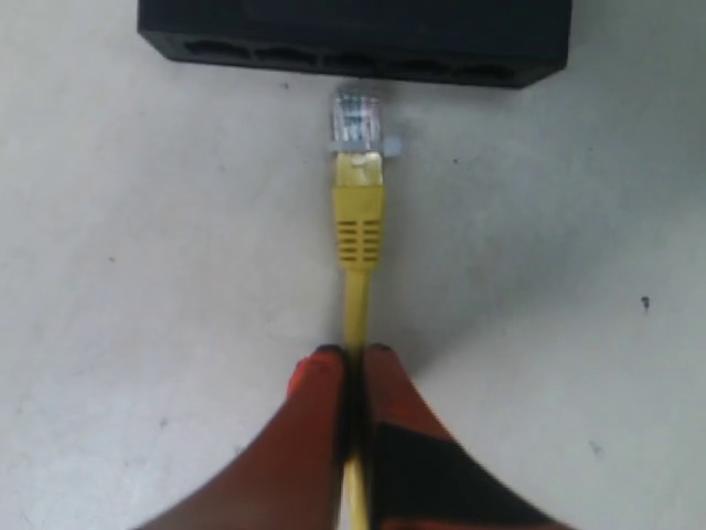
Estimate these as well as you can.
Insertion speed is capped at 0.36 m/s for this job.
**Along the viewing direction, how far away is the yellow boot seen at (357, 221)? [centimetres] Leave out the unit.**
11.9

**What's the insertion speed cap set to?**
It's capped at 0.36 m/s.

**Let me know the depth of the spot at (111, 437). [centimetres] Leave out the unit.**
13.3

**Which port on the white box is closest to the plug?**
The box is black, not white; the middle port.

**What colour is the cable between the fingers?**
The cable is yellow.

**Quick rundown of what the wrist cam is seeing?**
The gripper's two fingers are around a network cable, with its plug pointing toward a box that has a row of ports. The plug isn't in a port yet. The surface underneath is pale with a few small dark specks.

